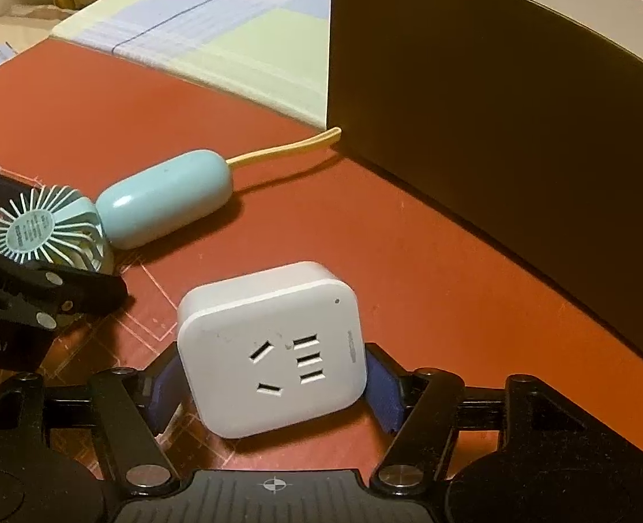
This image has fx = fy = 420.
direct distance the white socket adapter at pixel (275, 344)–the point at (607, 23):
36cm.
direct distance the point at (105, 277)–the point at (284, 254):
8cm.
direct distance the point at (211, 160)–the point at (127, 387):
13cm.
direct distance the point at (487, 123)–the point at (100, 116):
24cm.
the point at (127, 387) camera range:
9cm.
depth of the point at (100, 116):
26cm.
